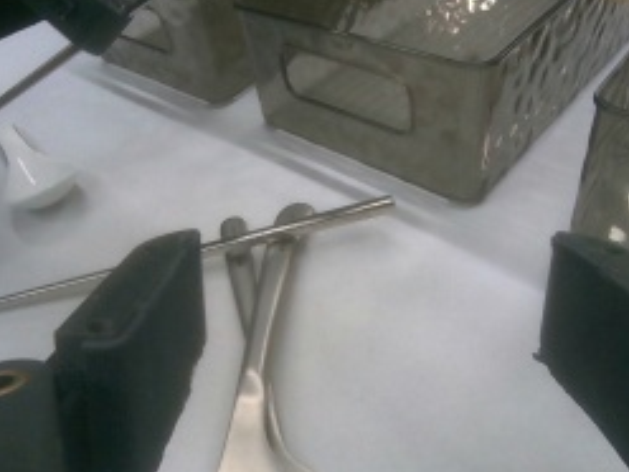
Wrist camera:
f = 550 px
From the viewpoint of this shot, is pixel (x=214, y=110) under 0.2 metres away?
nope
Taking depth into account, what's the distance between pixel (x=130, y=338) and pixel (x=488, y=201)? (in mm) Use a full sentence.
The distance from pixel (x=130, y=338) to pixel (x=488, y=201) is 232 millimetres.
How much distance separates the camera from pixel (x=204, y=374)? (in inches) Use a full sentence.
Looking through the camera, pixel (x=204, y=374) is about 8.7 inches away.
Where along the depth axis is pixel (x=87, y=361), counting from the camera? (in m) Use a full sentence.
Seen from the camera, pixel (x=87, y=361) lies at a depth of 0.066 metres.
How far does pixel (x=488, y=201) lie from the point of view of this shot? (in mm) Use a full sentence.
Pixel (x=488, y=201) lies at roughly 270 millimetres from the camera.
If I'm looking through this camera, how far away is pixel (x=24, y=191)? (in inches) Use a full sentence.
In this image, the depth of pixel (x=24, y=191) is roughly 12.3 inches.
